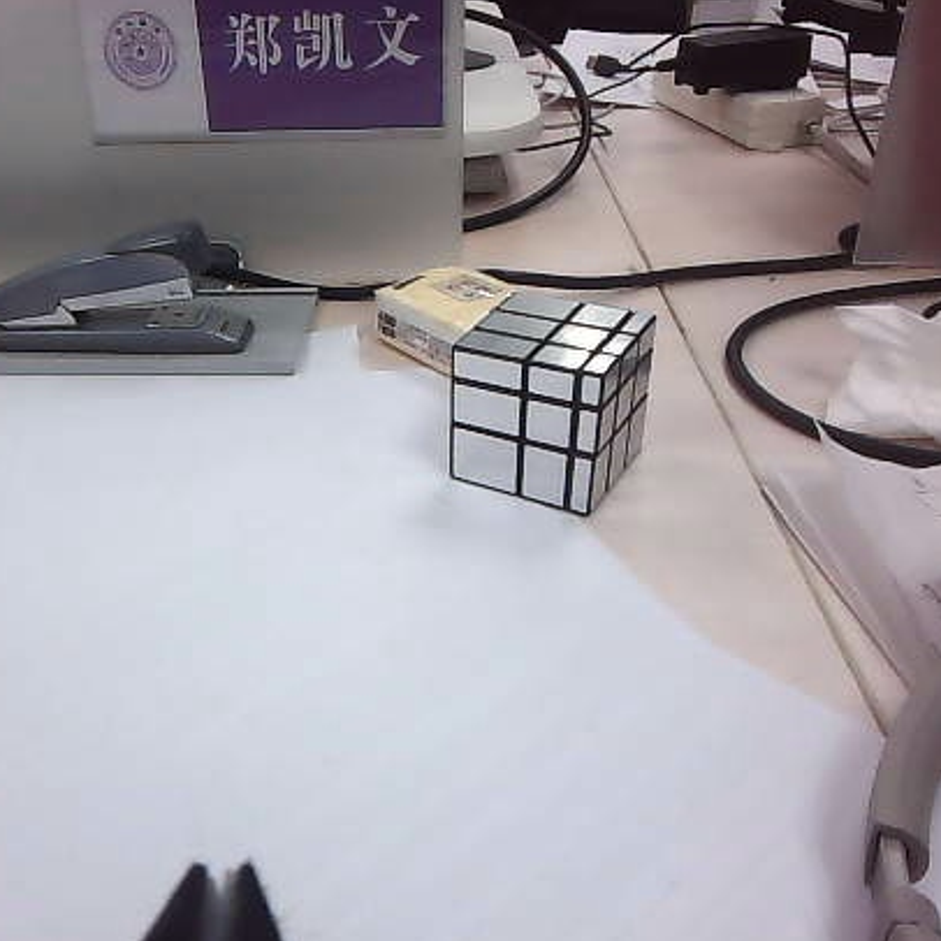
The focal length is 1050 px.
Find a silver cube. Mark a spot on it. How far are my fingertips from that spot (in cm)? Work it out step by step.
Where the fingertips would meet: pixel (218, 879), depth ≈ 9.6 cm
Silver cube: pixel (550, 397), depth ≈ 36.7 cm
Forward = object depth - fingertip depth = 36.7 - 9.6 = 27.1 cm
Right of the fingertips ≈ 9.0 cm
Down from the fingertips ≈ -6.2 cm
Total distance = sqrt(forward^2 + right^2 + down^2) = sqrt(27.1^2 + 9.0^2 + (-6.2)^2) = 29.2 cm
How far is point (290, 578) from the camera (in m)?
0.364
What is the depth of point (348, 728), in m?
0.303
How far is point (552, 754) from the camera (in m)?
0.290
